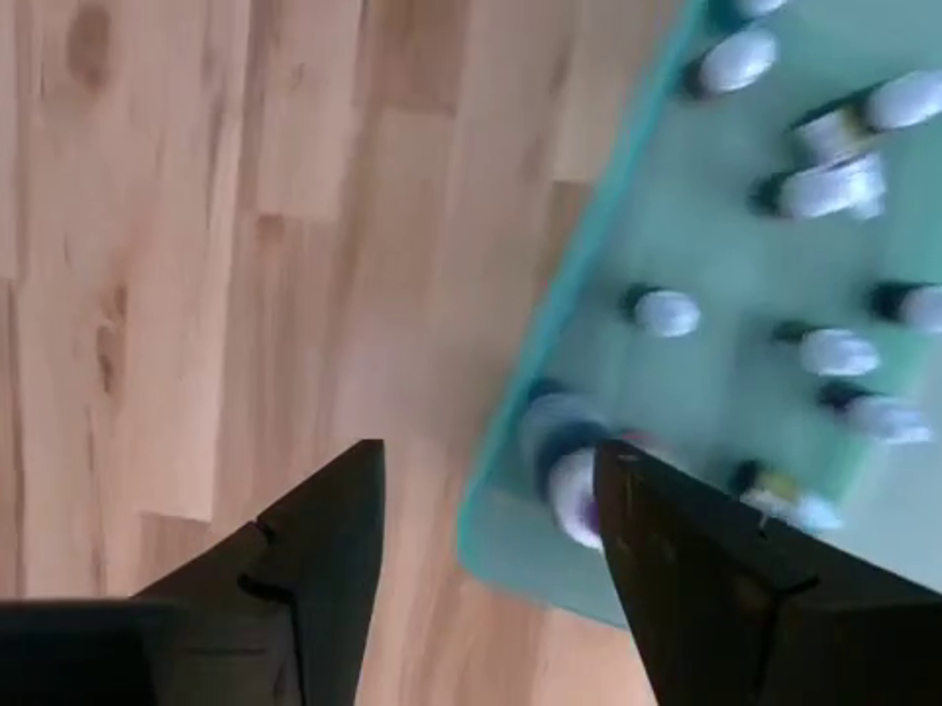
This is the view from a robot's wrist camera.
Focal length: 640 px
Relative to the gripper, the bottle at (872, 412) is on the right.
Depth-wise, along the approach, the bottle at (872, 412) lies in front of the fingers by 14.4 cm.
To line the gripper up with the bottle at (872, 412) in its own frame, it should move 17.1 cm to the right and 6.0 cm down.
